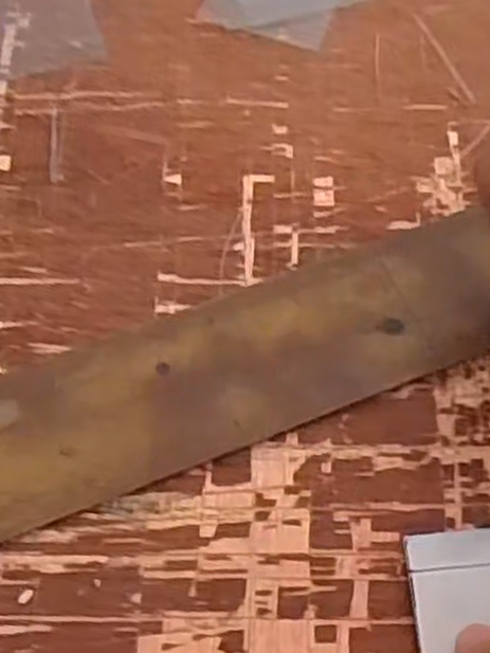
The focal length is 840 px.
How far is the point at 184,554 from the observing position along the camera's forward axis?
0.221 m

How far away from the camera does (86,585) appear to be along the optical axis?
219 millimetres

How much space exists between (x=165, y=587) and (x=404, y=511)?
68mm

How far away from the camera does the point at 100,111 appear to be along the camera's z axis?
305 millimetres

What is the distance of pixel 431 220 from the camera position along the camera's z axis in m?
0.271

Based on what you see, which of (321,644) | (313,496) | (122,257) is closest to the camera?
(321,644)

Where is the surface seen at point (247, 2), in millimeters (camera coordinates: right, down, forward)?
(2, -114, 327)

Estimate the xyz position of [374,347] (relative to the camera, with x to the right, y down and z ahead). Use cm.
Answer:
(3.8, 0.7, 24.6)

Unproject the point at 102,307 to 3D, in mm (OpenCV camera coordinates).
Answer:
(-42, -4, 264)

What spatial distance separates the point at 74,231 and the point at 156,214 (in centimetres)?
2.6

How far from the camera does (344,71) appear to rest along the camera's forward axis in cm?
30.8

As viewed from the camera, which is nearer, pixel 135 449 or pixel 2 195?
pixel 135 449

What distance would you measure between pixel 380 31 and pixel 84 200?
0.402 feet

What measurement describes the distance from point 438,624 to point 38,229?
0.571ft

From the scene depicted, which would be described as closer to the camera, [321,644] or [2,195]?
[321,644]

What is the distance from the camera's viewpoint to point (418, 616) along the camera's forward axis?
0.203 meters

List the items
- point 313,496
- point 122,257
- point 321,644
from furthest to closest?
point 122,257, point 313,496, point 321,644

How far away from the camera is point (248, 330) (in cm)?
25.2

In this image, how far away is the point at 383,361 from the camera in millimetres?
243

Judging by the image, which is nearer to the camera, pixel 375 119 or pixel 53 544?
pixel 53 544

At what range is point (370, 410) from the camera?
239mm

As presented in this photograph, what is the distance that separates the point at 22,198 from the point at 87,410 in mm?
84

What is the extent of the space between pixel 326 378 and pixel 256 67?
0.412ft
